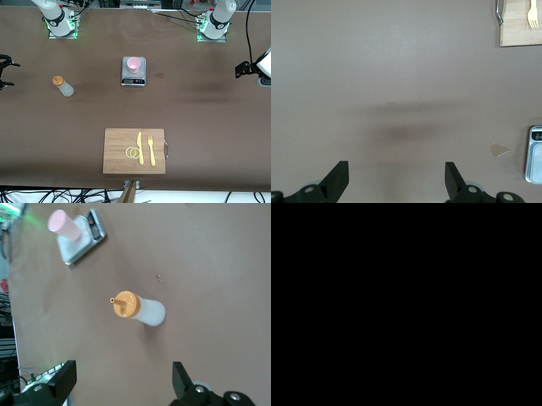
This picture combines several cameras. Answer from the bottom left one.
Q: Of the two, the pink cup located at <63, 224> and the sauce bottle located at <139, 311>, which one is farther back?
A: The pink cup is further.
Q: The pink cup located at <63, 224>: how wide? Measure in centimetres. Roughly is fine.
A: 7 cm or so.
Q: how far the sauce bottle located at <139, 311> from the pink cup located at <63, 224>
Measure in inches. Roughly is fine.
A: Around 16 in, point to point.
